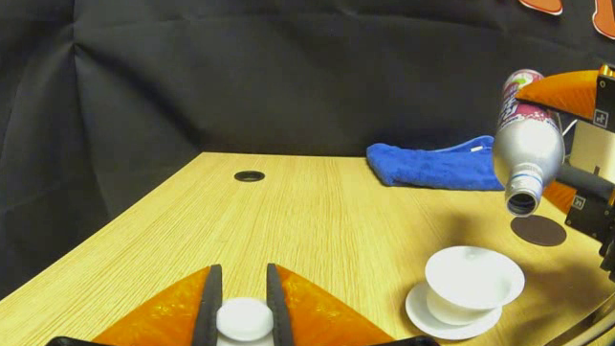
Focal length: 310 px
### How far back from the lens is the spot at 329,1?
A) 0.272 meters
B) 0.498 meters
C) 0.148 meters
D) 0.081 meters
B

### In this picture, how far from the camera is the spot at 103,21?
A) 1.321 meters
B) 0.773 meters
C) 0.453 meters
C

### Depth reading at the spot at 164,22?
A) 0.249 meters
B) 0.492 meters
B

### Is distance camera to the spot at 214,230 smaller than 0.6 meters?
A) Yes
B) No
A

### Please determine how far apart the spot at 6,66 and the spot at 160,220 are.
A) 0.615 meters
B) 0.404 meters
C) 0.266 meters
B

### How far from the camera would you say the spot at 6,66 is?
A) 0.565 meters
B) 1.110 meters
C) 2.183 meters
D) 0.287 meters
D

